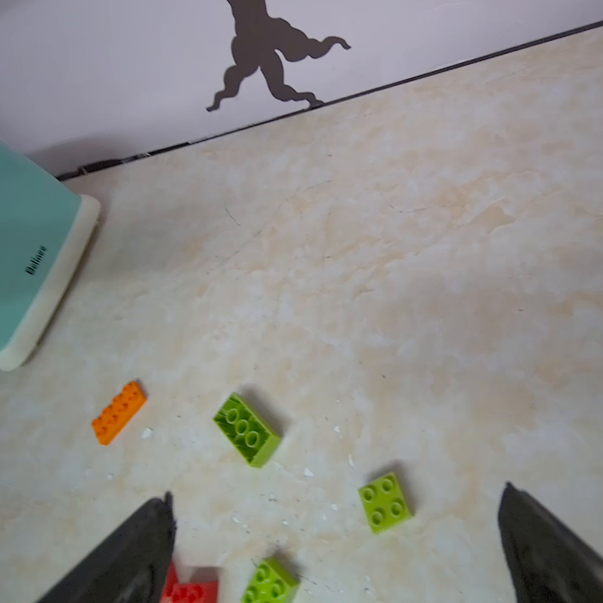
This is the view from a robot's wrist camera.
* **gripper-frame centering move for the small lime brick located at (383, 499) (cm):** right by 3.5 and down by 16.3
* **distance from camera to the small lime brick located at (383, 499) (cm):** 28.3
